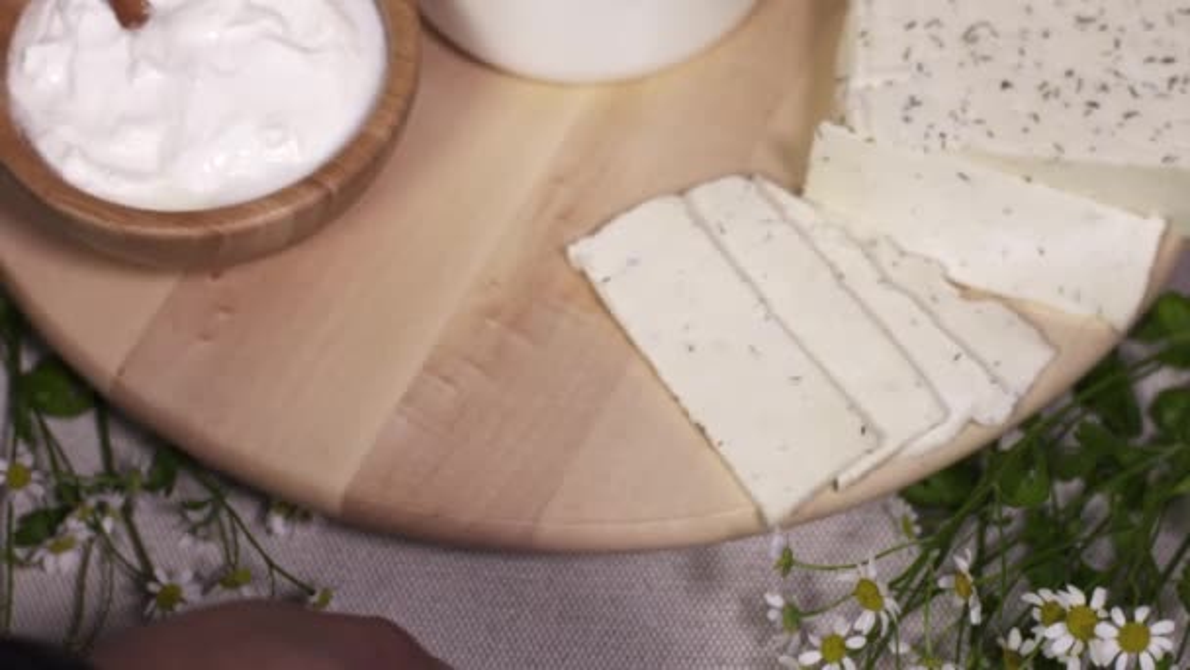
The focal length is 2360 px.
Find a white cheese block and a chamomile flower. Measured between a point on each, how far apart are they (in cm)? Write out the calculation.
White cheese block: pixel (991, 226), depth ≈ 68.2 cm
Chamomile flower: pixel (963, 588), depth ≈ 64.1 cm
Offset across the image ≈ 10.1 cm
Depth offset = 68.2 − 64.1 = 4.1 cm
Straight-line distance = √(offset across the image² + depth offset²) = √(10.1² + 4.1²) = 10.9 cm
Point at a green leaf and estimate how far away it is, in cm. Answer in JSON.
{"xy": [1112, 396], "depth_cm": 75.3}
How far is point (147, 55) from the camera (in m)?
0.653
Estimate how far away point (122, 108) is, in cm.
65.0
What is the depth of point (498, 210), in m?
0.699
